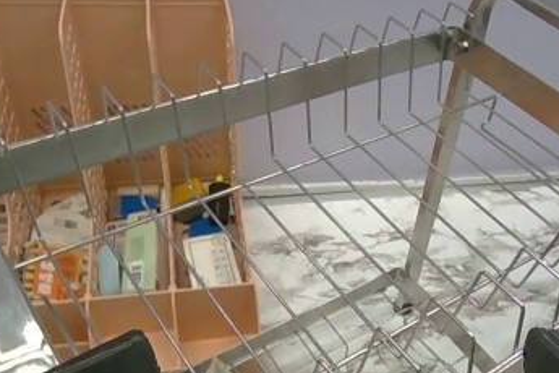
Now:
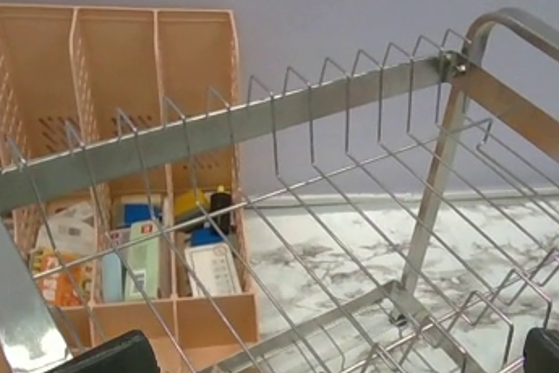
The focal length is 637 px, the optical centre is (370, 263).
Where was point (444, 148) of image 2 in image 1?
[448, 127]
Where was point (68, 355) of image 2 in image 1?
[46, 347]
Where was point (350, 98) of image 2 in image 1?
[348, 76]
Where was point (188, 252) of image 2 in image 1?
[187, 242]
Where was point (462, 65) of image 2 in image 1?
[465, 41]
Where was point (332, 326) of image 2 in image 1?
[335, 316]
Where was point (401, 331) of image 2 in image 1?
[405, 319]
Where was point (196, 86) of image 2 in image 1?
[191, 73]
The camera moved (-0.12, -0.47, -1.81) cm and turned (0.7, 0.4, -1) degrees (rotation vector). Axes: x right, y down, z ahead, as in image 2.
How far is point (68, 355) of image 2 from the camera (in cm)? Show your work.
Match in image 1: (46, 347)
Lens distortion: small
Corrected for the turn = (46, 347) rotated by (-0.7, -0.4, 1) degrees = (38, 350)
Shift in x = 38 − 68 = -30 px
Pixels from centre = 38 − 370 = -332 px
Depth = (focal length × move right − pixels from centre × move ahead) / shift = (637 × (-0.12) − (-332) × (-1.81)) / (-30) = (-76.44 − 600.92) / (-30) = -677.36 / (-30) = 22.6 cm
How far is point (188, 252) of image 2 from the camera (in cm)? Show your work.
Match in image 1: (187, 242)
Lens distortion: small
Corrected for the turn = (187, 242) rotated by (-0.7, -0.4, 1) degrees = (183, 247)
Shift in x = 183 − 188 = -5 px, too small to triangulate
Estimated depth ≈ 76.8 cm
